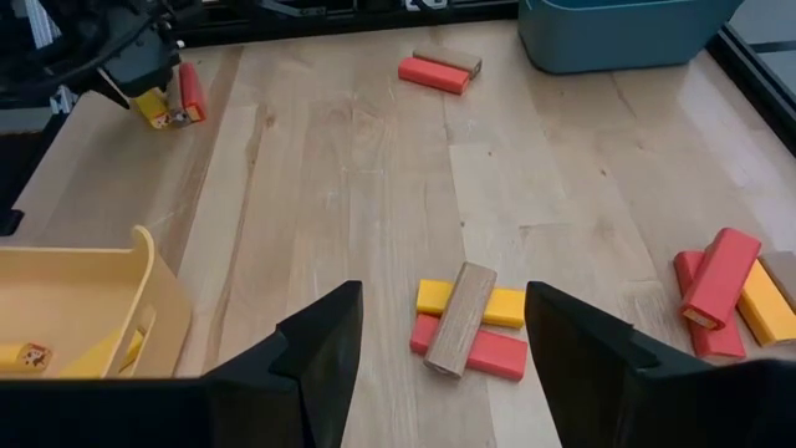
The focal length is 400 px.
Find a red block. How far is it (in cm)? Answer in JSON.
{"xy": [445, 79], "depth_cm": 42.1}
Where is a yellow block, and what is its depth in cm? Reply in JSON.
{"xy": [504, 312], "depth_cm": 27.6}
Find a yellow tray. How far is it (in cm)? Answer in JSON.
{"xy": [78, 293], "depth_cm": 31.6}
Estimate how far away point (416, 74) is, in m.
0.434
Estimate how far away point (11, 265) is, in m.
0.301
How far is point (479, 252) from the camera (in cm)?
32.0
